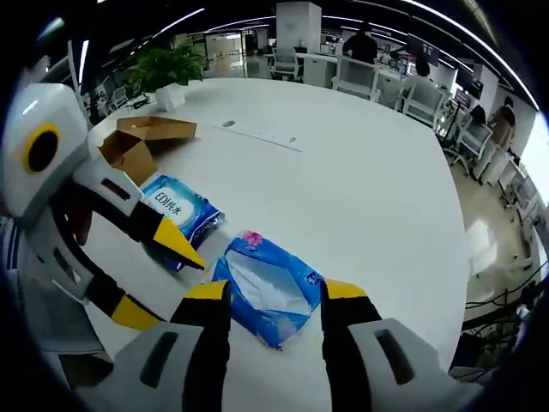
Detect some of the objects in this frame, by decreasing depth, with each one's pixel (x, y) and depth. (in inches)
white office chair: [286, 65]; 98.6 in
white desk: [389, 82]; 69.5 in
white office chair: [354, 77]; 56.3 in
brown cardboard box: [128, 148]; 16.2 in
white desk: [370, 200]; 11.8 in
blue wet wipes pack: [195, 216]; 9.2 in
blue wet wipes pack: [274, 293]; 6.2 in

